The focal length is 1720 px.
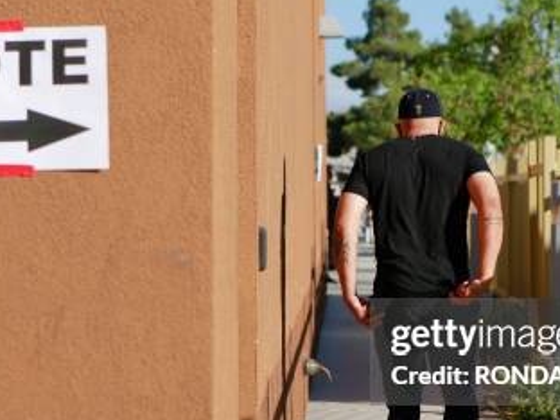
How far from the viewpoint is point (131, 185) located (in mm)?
4331

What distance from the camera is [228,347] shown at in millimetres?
4812

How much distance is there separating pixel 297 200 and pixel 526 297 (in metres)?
8.29

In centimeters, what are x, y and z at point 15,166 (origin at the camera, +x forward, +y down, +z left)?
(434, -11, 67)

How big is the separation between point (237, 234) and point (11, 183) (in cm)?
104

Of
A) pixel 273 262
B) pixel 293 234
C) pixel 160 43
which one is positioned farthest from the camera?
pixel 293 234

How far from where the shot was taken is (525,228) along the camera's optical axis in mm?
18716

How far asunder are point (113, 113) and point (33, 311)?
1.77 ft

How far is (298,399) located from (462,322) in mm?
2698

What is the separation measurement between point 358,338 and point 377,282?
34.1 ft

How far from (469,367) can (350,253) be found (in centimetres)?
71

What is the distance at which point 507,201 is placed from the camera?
21.9m

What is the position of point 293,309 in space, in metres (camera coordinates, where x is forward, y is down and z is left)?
(8.75, 0.51, -0.07)

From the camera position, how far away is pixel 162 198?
4327 mm

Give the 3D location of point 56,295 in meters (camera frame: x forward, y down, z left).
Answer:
(4.35, 0.22, 0.57)

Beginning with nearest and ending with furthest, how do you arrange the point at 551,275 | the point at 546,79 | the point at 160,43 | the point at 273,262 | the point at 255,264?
the point at 160,43, the point at 255,264, the point at 273,262, the point at 551,275, the point at 546,79

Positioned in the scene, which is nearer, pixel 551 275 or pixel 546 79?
pixel 551 275

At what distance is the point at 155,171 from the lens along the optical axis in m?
4.33

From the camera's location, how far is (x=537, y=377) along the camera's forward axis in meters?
12.9

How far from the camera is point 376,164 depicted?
766 cm

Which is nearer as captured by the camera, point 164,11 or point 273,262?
point 164,11

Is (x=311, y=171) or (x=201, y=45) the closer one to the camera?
(x=201, y=45)

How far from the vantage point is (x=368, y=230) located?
55543mm
